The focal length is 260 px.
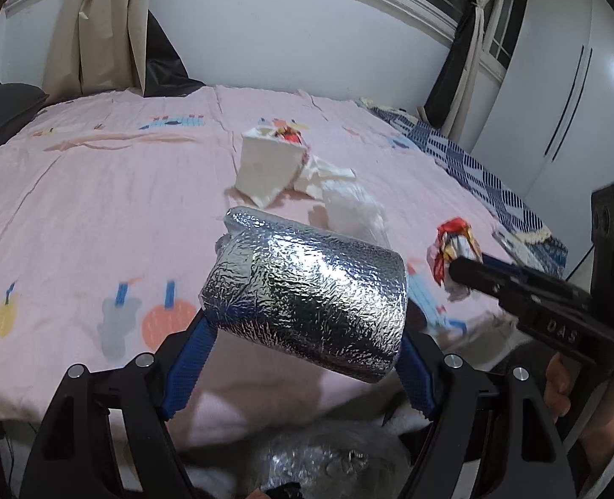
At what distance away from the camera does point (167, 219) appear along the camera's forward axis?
0.809 ft

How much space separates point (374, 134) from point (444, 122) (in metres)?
0.622

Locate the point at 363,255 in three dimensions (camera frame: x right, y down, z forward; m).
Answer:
(0.023, 0.002, 0.104)

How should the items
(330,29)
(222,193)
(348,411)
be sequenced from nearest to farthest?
(348,411) → (222,193) → (330,29)

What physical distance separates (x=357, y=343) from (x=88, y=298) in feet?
0.688

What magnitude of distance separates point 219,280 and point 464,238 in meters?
0.166

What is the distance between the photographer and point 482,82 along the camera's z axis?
1028 mm

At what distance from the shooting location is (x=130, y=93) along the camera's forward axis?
1.834ft

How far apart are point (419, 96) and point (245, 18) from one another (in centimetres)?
89.9

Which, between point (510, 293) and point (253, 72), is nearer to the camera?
point (510, 293)

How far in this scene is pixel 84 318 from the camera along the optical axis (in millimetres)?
144

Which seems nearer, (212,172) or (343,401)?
(343,401)

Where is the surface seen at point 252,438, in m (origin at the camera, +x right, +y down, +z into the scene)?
(-0.034, 0.124, 0.135)

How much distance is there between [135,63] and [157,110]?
0.275 metres

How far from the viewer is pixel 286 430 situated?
14.5 centimetres

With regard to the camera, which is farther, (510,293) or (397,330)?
(510,293)

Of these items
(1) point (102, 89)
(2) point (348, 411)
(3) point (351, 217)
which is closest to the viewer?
(2) point (348, 411)

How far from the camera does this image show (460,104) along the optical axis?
957 mm

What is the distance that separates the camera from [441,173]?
59.2 centimetres

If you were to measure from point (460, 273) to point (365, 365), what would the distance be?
0.111 m

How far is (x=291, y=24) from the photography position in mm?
678

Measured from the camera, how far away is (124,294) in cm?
17.3

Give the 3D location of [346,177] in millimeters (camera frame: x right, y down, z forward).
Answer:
(51, -91, 322)
